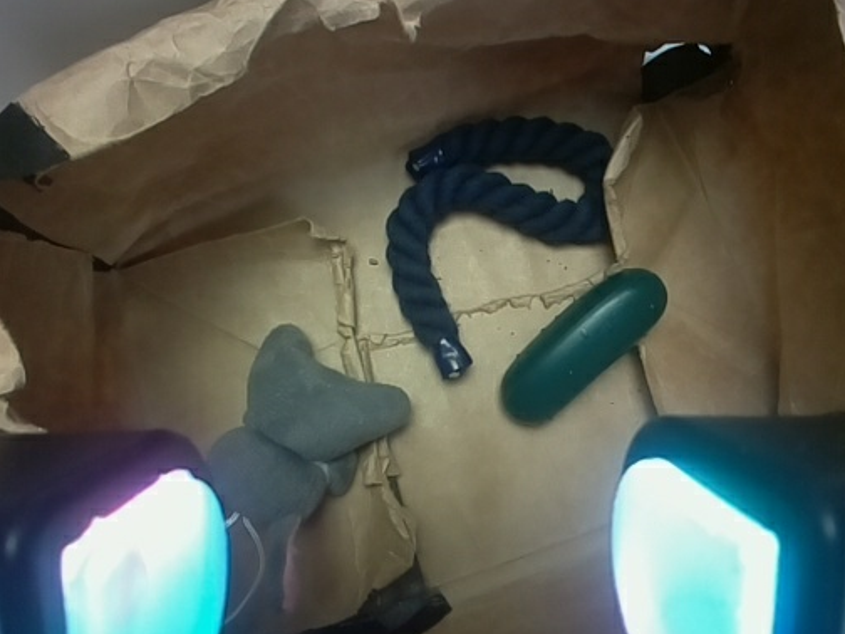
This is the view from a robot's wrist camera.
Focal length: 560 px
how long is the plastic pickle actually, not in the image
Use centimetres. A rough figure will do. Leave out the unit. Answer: 7
